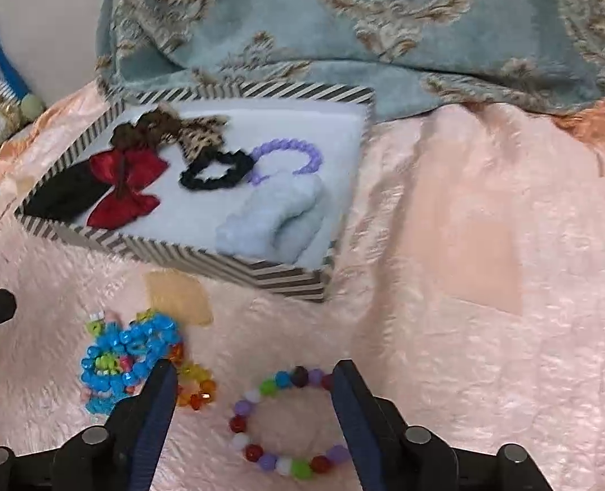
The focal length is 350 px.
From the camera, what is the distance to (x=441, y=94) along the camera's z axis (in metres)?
0.332

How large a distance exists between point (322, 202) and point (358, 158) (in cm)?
5.6

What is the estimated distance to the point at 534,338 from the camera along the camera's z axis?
17.7 cm

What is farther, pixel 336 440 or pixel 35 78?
pixel 35 78

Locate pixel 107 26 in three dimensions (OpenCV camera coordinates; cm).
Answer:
(-29.5, -37.2, 41.7)

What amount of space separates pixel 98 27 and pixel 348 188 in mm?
500

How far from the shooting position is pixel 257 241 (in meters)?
0.203

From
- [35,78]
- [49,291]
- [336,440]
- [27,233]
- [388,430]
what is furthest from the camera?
[35,78]

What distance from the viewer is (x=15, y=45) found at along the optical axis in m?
0.520

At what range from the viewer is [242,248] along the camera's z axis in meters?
0.206

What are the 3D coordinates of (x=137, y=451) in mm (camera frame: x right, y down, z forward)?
(-37, 48, 63)

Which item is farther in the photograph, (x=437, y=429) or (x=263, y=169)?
(x=263, y=169)

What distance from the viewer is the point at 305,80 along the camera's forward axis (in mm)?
388

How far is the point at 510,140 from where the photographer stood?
0.282 meters

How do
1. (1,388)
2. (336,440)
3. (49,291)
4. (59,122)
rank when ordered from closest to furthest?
(336,440)
(1,388)
(49,291)
(59,122)

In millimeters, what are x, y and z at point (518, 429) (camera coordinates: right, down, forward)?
(124, 95, 145)

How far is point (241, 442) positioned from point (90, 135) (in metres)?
0.393

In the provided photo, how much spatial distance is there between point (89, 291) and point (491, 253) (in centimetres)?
30.8

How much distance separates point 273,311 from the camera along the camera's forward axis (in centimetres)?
21.2

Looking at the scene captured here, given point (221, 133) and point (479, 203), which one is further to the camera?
point (221, 133)

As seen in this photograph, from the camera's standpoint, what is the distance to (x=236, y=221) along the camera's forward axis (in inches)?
8.63

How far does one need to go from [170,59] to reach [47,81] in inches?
16.85

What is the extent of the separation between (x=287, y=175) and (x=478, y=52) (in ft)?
0.980
